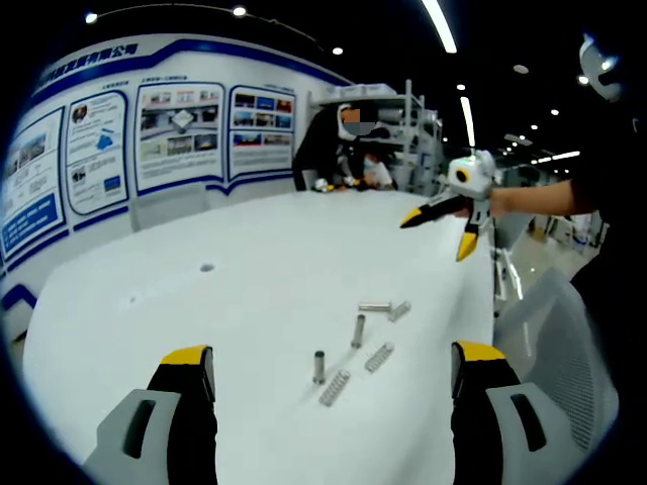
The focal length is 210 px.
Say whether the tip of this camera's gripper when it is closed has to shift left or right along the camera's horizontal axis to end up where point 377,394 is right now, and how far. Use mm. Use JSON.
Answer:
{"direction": "right", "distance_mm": 57}

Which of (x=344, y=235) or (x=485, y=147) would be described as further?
(x=485, y=147)

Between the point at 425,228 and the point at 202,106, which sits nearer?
the point at 425,228

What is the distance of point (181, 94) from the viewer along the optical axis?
1262mm

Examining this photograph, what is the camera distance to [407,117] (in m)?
1.78

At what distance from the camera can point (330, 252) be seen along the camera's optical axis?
579mm

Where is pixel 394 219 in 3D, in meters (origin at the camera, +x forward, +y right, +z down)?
(0.894, 0.286, -0.121)

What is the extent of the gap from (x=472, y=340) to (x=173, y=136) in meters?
2.35

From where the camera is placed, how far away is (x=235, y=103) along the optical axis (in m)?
1.75

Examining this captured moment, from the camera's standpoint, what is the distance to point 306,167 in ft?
4.83

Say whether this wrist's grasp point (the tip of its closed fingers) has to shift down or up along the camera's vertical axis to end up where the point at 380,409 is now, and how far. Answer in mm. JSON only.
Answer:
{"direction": "down", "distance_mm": 133}

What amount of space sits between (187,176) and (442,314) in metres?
2.23

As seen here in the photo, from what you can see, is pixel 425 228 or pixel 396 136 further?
pixel 396 136

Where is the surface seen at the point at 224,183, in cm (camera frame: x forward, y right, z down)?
(205.3, -112.0, -69.6)

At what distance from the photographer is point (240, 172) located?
84.62 inches

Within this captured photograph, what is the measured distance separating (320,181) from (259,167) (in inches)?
51.15

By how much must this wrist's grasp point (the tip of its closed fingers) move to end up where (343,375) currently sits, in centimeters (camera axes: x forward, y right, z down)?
(12.5, 1.5, 10.5)

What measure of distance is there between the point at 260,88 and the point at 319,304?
8.442ft

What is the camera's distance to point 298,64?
2.08 m

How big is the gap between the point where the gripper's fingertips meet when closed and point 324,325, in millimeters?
225

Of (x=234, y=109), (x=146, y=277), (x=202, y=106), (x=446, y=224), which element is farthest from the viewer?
(x=234, y=109)

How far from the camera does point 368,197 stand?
4.347ft

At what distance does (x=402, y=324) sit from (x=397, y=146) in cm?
230.7

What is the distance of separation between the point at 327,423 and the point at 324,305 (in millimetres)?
218

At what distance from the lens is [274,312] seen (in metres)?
0.35

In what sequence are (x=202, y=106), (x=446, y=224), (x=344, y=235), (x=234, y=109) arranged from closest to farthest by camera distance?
(x=344, y=235), (x=446, y=224), (x=202, y=106), (x=234, y=109)

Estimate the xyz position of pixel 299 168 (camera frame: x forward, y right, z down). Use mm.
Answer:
(1458, -208, -571)
